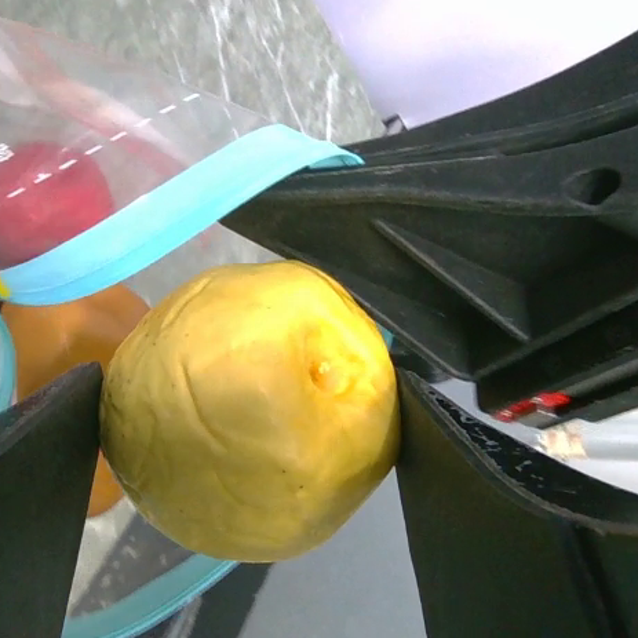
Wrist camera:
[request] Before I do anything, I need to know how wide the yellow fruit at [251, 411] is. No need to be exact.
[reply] 6 centimetres
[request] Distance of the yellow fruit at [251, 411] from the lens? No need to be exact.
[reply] 11 centimetres
